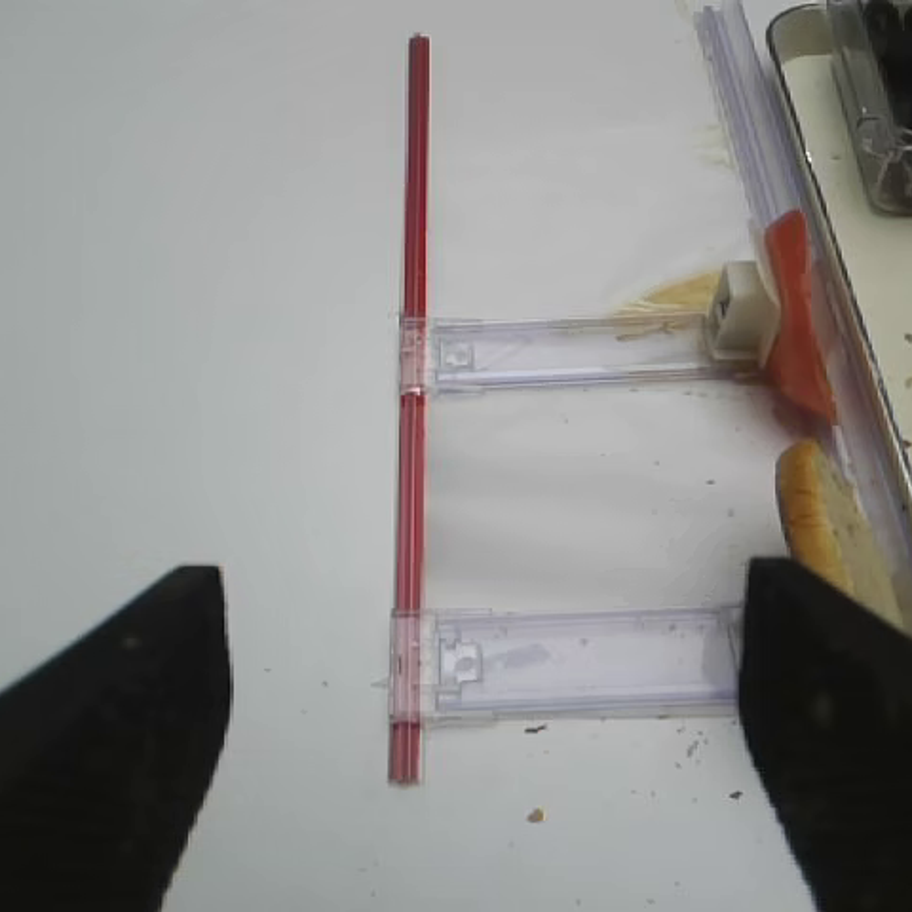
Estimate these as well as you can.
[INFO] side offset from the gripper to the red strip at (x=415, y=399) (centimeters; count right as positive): -2.5
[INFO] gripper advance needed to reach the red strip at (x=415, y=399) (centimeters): 25.3
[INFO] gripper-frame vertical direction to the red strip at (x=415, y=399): down
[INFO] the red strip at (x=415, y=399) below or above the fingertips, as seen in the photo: above
